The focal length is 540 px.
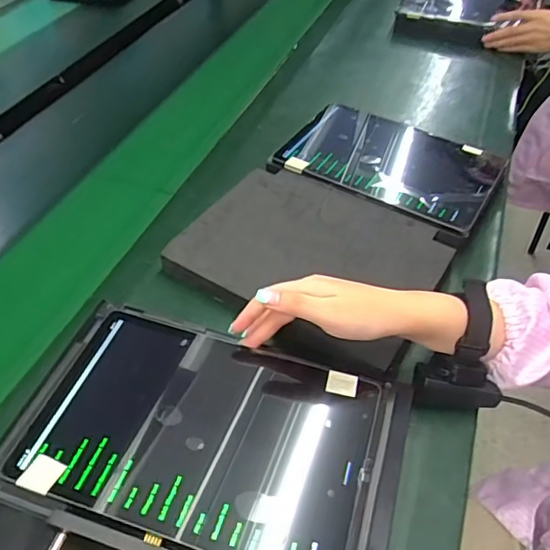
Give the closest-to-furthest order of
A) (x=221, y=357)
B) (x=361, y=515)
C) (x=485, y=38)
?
(x=361, y=515) → (x=221, y=357) → (x=485, y=38)

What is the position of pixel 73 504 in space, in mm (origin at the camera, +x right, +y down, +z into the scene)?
(-142, 162, 378)

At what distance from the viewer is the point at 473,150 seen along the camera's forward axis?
72.3 centimetres

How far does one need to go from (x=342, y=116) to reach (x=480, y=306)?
40.0 centimetres

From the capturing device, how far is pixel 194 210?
2.174ft

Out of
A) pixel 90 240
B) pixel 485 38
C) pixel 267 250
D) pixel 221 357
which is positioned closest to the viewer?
pixel 221 357

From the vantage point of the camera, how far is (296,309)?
1.373 ft

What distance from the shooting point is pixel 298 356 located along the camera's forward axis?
0.47 metres

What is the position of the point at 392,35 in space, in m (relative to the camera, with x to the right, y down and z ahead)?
(0.234, -0.475, 1.063)

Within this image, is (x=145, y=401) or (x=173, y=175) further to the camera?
(x=173, y=175)

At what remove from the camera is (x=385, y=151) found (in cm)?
69.9

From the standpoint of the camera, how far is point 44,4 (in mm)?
1195

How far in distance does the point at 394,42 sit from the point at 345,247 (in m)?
0.67

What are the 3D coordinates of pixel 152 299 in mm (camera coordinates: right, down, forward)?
(-130, 26, 566)

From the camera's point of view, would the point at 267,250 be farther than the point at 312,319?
Yes

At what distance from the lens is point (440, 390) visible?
0.46m

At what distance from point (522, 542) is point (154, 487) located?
0.37m

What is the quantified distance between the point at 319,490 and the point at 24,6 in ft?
4.06

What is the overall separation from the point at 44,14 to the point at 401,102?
0.82 metres

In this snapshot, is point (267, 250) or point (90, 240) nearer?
point (267, 250)

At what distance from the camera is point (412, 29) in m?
1.06

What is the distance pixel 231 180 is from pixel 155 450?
0.41 meters

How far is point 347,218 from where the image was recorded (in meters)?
0.62
